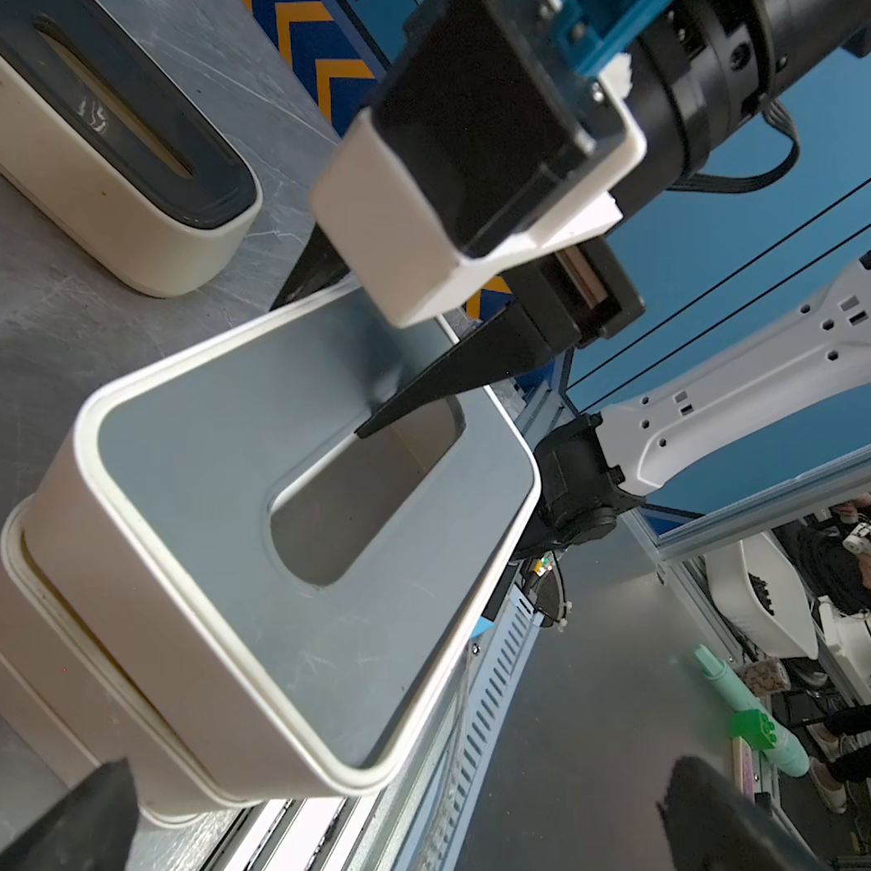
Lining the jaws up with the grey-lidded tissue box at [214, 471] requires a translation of 5.2 cm left and 2.2 cm up.
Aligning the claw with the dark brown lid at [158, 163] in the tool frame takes 15.8 cm left and 9.6 cm up.
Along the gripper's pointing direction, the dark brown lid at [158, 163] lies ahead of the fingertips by 33.8 cm.
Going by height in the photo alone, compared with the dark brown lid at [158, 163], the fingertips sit lower.
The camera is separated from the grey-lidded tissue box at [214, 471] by 15.0 cm.
